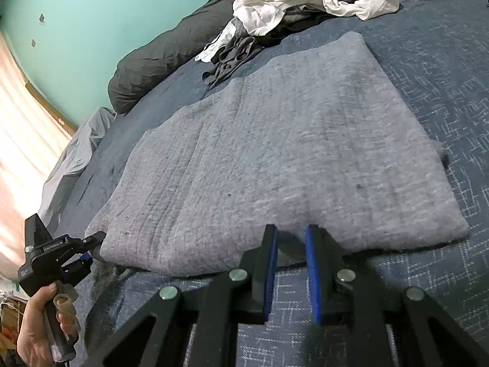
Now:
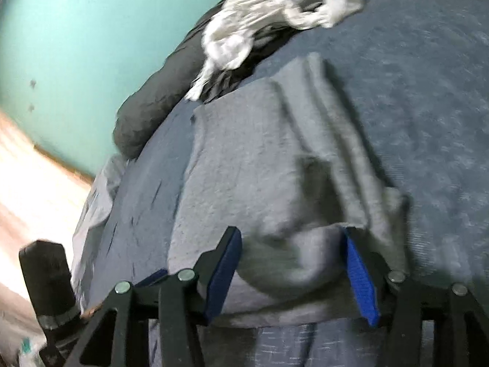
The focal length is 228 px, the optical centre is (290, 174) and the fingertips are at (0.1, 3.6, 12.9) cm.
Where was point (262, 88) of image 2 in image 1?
[302, 56]
